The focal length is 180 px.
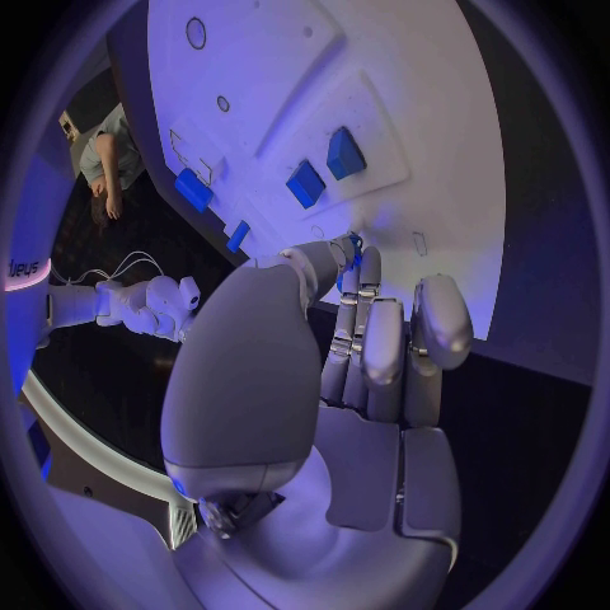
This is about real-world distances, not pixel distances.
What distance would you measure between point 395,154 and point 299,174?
61 mm

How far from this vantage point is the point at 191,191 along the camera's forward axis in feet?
0.690

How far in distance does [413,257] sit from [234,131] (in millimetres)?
176

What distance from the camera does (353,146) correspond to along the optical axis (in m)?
0.077

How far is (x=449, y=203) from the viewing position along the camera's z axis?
0.074 m

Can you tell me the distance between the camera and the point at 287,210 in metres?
0.176

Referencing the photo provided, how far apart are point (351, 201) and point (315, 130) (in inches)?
2.03

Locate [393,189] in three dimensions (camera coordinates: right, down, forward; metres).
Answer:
(0.054, -0.059, 0.092)

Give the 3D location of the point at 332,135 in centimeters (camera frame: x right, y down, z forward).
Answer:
(1.4, -7.8, 8.0)

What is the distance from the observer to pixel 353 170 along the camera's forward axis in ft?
0.264

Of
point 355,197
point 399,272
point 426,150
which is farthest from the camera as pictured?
point 399,272

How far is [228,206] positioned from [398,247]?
254 mm

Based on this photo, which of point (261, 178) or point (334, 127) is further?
point (261, 178)

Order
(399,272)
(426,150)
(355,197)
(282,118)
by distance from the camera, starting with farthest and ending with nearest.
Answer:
(399,272) → (355,197) → (282,118) → (426,150)

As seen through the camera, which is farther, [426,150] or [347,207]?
[347,207]

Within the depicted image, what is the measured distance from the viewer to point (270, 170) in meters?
0.140

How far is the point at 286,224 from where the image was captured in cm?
20.2

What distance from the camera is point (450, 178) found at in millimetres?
63

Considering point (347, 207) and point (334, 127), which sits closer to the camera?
point (334, 127)

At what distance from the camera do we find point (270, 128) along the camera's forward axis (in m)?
0.096

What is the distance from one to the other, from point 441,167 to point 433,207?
2.4 centimetres

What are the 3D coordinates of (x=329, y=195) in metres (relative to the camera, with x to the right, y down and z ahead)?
(0.016, -0.066, 0.119)
